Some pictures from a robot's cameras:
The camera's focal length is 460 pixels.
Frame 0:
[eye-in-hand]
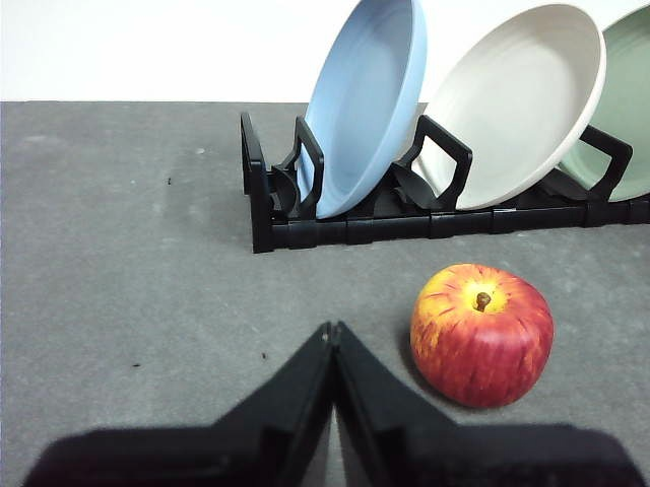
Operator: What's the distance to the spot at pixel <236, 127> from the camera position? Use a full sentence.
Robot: The camera sees the spot at pixel <236, 127> at a depth of 60.9 cm.
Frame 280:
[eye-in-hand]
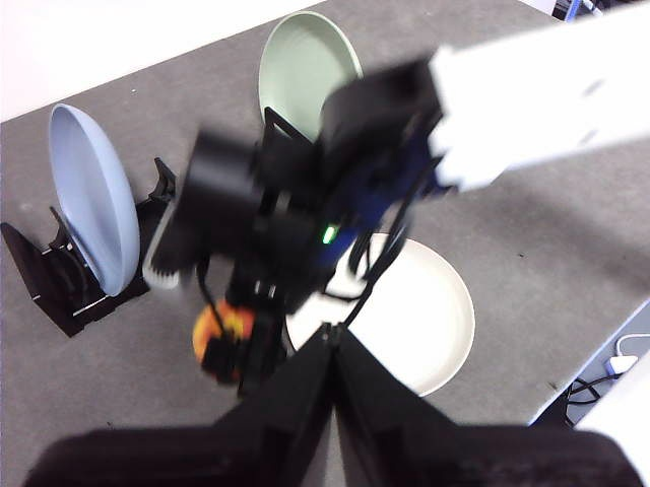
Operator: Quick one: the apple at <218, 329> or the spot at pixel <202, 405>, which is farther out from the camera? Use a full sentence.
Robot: In this photo, of the spot at pixel <202, 405> and the apple at <218, 329>, the more distant one is the spot at pixel <202, 405>.
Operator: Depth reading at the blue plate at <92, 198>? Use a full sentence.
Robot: The camera's distance to the blue plate at <92, 198> comes out to 52.4 cm.
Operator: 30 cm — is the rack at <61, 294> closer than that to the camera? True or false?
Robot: false
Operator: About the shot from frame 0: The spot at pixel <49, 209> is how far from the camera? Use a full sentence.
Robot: The picture puts the spot at pixel <49, 209> at a depth of 40.5 cm.
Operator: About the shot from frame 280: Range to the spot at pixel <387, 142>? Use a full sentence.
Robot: Measured from the camera, the spot at pixel <387, 142> is 23.6 cm away.
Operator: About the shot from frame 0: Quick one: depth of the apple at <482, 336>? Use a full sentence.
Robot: In camera coordinates, the apple at <482, 336> has a depth of 22.6 cm.
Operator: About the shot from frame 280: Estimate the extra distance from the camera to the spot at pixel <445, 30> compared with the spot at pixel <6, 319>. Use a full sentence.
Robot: Along the optical axis, the spot at pixel <445, 30> is offset behind the spot at pixel <6, 319> by 36.3 cm.
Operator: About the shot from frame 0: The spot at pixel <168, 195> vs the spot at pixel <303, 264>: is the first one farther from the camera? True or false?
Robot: true
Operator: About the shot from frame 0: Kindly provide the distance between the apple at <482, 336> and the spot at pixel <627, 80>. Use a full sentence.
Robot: Taking depth into account, the apple at <482, 336> and the spot at pixel <627, 80> are 40.7 cm apart.
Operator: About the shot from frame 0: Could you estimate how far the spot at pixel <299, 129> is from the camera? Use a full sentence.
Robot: The picture puts the spot at pixel <299, 129> at a depth of 42.8 cm.
